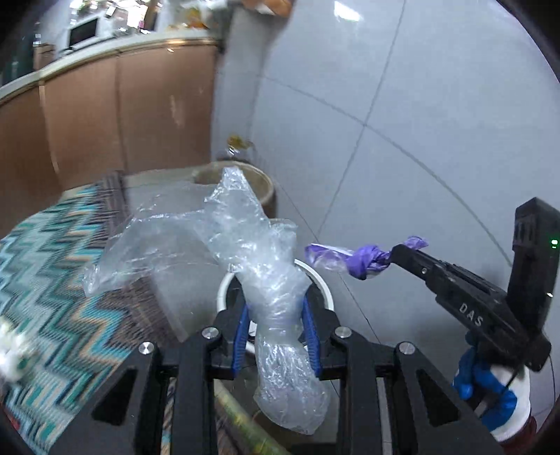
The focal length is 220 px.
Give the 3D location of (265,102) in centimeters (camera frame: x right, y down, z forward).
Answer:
(-3.9, -46.6, 65.1)

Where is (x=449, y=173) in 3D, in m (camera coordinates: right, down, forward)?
(0.217, -0.078, 0.198)

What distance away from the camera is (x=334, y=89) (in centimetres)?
34.9

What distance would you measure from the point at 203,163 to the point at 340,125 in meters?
0.895

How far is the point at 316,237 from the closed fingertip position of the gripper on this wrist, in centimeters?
40.1

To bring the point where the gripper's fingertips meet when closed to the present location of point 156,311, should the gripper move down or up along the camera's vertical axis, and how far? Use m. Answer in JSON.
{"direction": "down", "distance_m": 0.046}

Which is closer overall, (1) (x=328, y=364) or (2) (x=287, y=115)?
(1) (x=328, y=364)

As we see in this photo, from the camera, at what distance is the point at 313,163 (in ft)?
1.561

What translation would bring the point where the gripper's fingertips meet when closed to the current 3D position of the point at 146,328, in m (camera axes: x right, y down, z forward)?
(-0.128, 0.056, 0.038)

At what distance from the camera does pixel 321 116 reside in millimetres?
409

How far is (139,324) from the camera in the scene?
16.7 cm

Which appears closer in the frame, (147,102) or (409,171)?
(409,171)

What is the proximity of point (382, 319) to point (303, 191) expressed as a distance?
355 millimetres

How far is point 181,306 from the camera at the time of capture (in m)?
0.639

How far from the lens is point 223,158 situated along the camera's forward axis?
2.779 feet

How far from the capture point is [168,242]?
0.463 feet

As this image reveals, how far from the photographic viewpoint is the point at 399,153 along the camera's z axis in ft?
0.868

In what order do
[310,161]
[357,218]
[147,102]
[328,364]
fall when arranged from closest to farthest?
[328,364]
[357,218]
[310,161]
[147,102]

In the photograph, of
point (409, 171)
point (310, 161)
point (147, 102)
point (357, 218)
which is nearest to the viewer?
point (409, 171)

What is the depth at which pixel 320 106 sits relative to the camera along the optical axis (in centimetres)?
40.3

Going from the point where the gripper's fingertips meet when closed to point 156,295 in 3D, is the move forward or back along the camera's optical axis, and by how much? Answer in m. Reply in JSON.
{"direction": "forward", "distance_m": 0.079}

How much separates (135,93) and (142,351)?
1.045 metres

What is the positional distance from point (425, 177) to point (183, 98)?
3.213 ft

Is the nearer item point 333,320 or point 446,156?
point 333,320

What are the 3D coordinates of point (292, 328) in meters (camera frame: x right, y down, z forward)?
(0.008, 0.048, 0.102)

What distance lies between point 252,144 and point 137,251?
780 mm

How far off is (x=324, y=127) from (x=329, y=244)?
0.849ft
